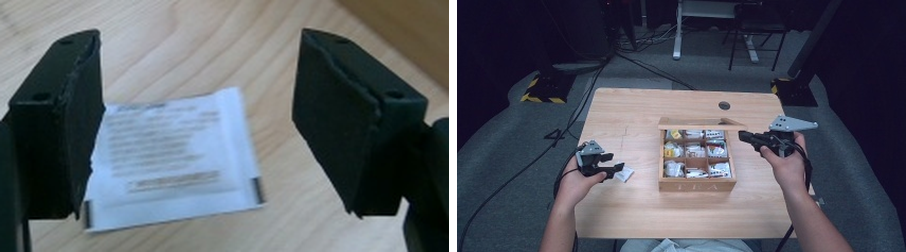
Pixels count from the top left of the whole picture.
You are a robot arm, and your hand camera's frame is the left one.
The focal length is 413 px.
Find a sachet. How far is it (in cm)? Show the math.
Position in the image: (178, 148)
Edges: (158, 103), (175, 219)
Span in the image = sqrt((175 - 158)^2 + (219 - 103)^2) = 117 px
Physical span: about 4.5 cm
Depth = focal length * physical span / span in the image = 413 * 4.5 / 117 = 15.9 cm
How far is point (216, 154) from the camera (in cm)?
16.7
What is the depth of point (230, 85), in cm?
18.4
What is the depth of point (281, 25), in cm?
20.4
